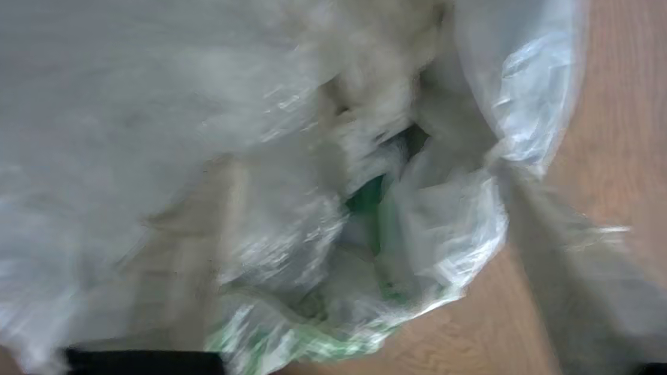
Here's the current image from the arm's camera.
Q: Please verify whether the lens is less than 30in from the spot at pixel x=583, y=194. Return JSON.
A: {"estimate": true}
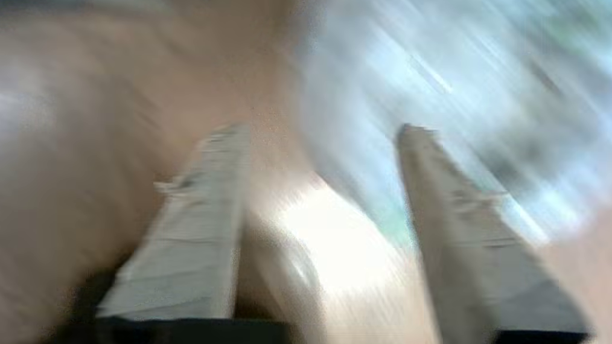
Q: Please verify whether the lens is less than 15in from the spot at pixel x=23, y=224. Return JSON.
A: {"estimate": false}
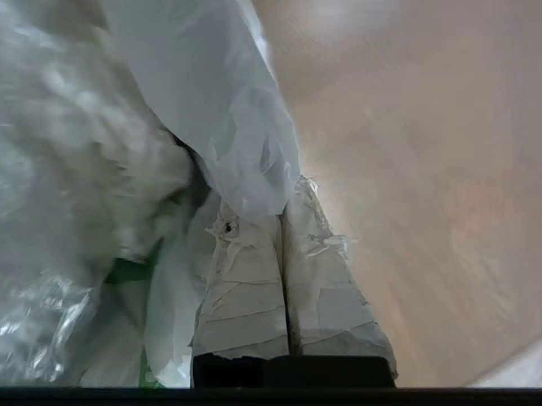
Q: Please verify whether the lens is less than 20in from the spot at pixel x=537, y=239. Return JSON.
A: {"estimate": false}
